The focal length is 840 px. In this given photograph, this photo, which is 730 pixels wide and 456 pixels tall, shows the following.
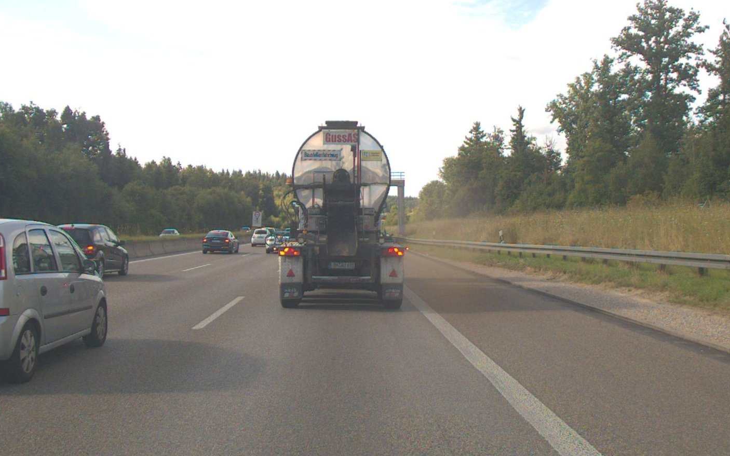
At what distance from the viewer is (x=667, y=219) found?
32.1 m

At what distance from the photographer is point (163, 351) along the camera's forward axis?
10.5 meters

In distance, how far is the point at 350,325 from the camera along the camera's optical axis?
44.7ft

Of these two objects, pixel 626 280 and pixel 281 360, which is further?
pixel 626 280

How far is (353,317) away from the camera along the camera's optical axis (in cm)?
1516

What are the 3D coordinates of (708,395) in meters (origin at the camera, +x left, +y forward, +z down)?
(-3.24, 7.96, 1.51)

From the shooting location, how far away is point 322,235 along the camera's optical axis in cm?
1631

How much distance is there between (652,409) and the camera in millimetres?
7351

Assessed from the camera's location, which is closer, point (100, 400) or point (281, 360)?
point (100, 400)

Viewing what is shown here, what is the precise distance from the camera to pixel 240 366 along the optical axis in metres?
9.51

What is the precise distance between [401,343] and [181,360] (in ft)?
10.3

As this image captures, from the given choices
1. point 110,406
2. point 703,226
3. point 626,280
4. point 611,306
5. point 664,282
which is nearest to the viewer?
point 110,406

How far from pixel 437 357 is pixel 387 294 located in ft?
18.7

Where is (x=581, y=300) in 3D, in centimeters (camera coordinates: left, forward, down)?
(-472, 1834, 150)

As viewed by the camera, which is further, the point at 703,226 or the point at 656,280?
the point at 703,226

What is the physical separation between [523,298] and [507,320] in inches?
183

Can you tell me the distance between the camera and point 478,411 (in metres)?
7.09

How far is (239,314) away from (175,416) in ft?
27.1

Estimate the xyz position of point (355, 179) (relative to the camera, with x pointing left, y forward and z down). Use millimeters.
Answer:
(191, 16604, -925)

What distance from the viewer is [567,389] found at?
319 inches

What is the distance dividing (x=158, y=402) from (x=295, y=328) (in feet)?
18.6

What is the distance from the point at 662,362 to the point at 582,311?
6.64 metres

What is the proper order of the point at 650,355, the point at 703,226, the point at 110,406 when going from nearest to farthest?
the point at 110,406 → the point at 650,355 → the point at 703,226
